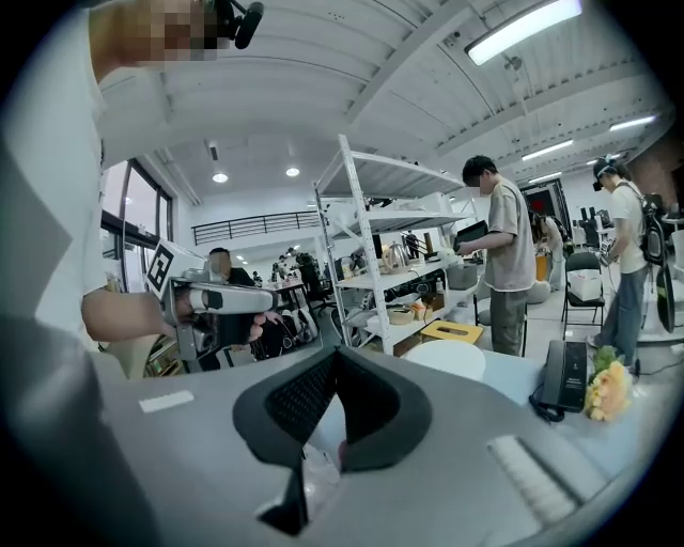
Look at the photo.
What's the distance to the spot at [289, 184] from the camera position, in feet? No need to be exact. Tell me briefly. Answer: It's about 21 feet away.
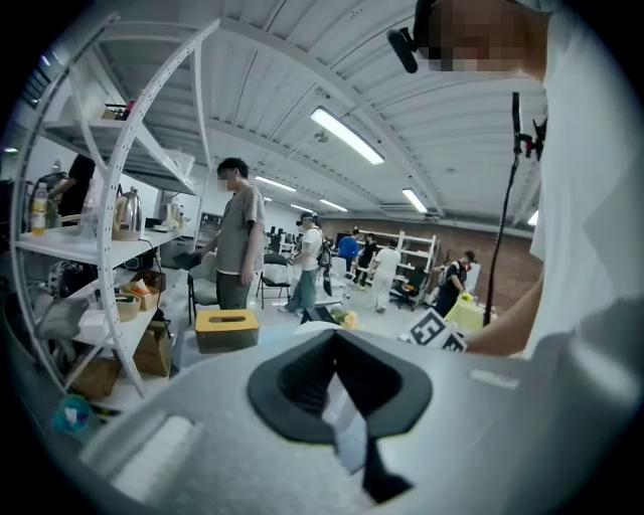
What's the distance to the spot at [414, 314] from the camera position, in feet? No need to be exact. Tell me briefly. Answer: It's about 10 feet away.
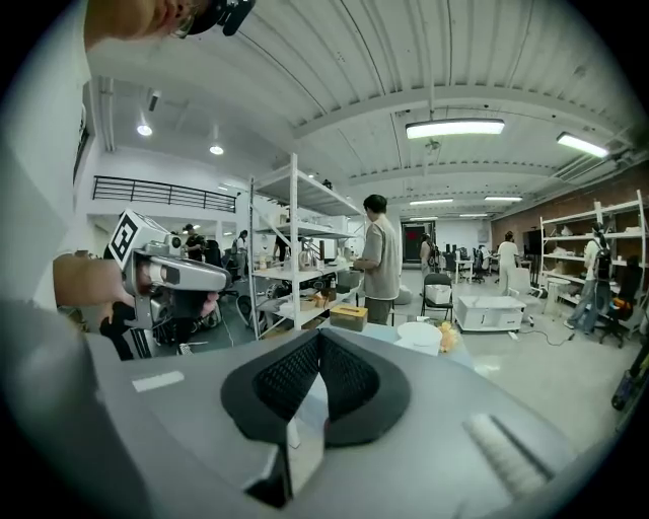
What's the distance to the spot at [334, 141] from the camera position, in feet? No need to be exact. Tell me briefly. Answer: It's about 7 feet away.
